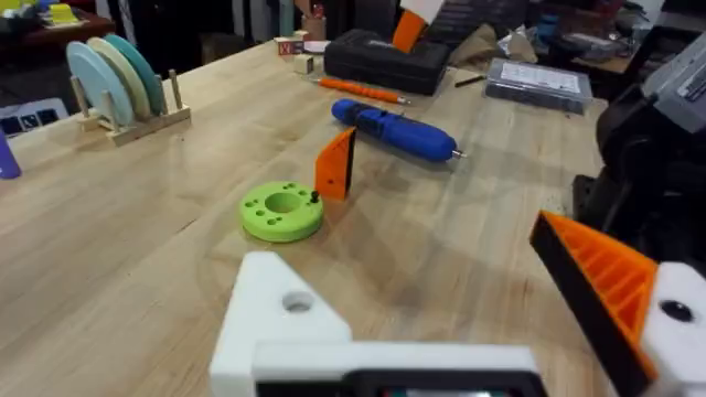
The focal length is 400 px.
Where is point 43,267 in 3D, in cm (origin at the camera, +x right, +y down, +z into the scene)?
(-27.7, 5.9, 36.3)

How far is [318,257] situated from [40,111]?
153.7 centimetres

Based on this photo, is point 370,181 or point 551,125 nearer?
point 370,181

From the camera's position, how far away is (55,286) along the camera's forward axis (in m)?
0.35

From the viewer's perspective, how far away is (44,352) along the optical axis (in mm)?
298

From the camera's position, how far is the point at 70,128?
0.57 m

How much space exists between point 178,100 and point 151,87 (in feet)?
0.18

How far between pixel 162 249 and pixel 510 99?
2.280 feet

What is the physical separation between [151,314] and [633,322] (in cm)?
32.8

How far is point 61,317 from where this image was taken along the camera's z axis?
0.32 meters

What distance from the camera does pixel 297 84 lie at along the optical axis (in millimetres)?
785

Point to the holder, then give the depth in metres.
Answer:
(280, 225), 0.409 metres

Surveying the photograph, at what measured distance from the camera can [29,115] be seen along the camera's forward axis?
1.41m

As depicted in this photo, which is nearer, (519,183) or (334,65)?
(519,183)

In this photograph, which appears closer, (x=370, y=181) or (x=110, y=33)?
(x=370, y=181)

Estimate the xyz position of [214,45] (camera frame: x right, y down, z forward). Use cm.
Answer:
(-79.0, -91.5, 234.3)

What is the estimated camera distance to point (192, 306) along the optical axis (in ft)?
1.12

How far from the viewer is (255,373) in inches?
4.13
